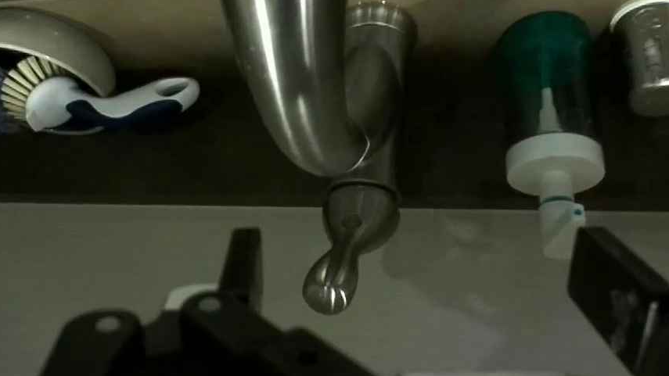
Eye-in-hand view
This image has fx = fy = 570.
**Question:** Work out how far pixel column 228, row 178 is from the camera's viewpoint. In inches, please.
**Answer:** 19.7 inches

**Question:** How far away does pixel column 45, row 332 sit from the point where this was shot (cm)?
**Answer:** 47.8 centimetres

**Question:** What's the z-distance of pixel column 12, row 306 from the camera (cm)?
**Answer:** 49.4 centimetres

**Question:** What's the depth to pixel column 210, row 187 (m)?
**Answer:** 0.503 metres

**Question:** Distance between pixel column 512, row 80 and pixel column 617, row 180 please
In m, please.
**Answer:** 0.113 metres

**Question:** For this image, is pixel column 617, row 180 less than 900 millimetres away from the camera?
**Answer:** Yes

